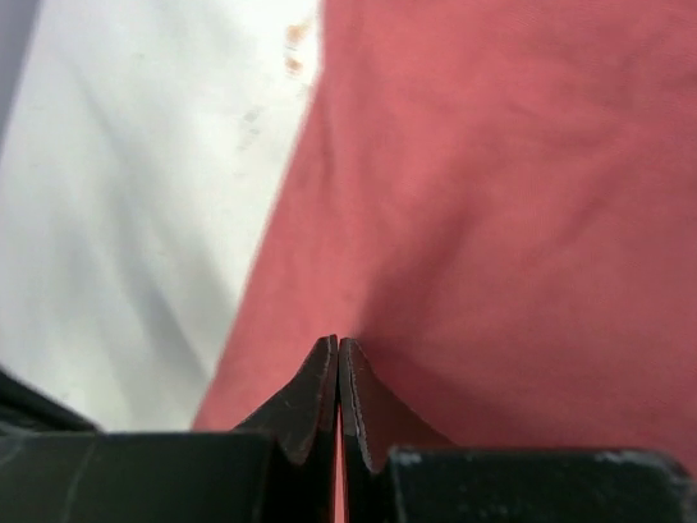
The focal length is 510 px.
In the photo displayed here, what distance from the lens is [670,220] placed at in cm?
12.6

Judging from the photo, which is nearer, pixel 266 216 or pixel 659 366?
pixel 659 366

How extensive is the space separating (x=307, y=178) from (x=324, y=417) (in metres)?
0.14

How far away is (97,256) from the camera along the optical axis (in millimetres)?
343

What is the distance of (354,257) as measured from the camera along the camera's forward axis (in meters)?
0.18

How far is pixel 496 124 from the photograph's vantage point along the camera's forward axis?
15.8cm

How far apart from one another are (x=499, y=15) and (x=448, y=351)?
106mm

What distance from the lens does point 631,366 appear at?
123mm

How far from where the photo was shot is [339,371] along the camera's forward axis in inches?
4.51

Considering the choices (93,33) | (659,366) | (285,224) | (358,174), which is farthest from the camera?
(93,33)

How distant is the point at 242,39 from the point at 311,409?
0.686ft

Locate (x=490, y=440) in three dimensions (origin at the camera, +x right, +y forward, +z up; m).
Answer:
(0.042, 0.145, -0.052)

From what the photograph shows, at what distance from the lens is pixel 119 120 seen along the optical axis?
1.068ft

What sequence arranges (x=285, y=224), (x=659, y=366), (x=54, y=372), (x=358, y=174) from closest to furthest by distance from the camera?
(x=659, y=366) → (x=358, y=174) → (x=285, y=224) → (x=54, y=372)

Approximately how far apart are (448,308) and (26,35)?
47.9 centimetres

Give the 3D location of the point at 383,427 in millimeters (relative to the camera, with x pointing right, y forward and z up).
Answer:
(6, 80, -27)

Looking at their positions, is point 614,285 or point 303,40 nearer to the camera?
point 614,285

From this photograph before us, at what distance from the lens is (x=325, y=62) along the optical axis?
0.680 ft

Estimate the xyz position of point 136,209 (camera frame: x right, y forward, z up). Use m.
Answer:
(-0.130, 0.308, 0.032)

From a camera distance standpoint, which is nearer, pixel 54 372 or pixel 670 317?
pixel 670 317

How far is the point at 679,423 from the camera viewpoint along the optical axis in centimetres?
11.5

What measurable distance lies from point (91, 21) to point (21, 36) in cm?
14.5

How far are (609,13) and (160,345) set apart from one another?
0.855 ft
